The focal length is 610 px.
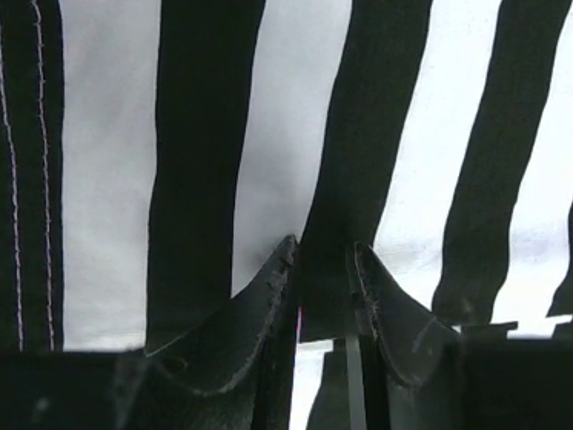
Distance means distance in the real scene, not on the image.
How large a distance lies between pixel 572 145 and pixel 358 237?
0.065 metres

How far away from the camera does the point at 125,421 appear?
1.32 inches

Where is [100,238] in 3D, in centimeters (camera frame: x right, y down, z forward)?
(-4.0, 0.5, 13.3)

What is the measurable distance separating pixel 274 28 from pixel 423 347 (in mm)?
74

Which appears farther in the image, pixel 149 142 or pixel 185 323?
pixel 185 323

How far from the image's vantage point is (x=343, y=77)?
0.132 m

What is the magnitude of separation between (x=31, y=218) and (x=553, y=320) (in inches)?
5.90

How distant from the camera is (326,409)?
0.581 feet

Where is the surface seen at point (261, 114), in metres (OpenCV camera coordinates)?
(-0.005, -0.022, 0.131)

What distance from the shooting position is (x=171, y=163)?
130 millimetres

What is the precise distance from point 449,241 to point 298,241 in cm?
4.3

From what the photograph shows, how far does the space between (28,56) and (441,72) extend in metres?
0.088

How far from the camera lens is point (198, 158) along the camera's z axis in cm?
13.2

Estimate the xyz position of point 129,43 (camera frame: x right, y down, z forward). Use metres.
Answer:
(-0.030, -0.033, 0.118)

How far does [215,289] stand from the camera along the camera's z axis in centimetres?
14.6

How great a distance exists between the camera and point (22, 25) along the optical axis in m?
0.112

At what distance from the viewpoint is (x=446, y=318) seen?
0.171 m

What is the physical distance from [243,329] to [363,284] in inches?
1.14

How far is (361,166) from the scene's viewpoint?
14.3cm

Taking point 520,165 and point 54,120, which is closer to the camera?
point 54,120

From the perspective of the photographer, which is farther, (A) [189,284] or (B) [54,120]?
(A) [189,284]
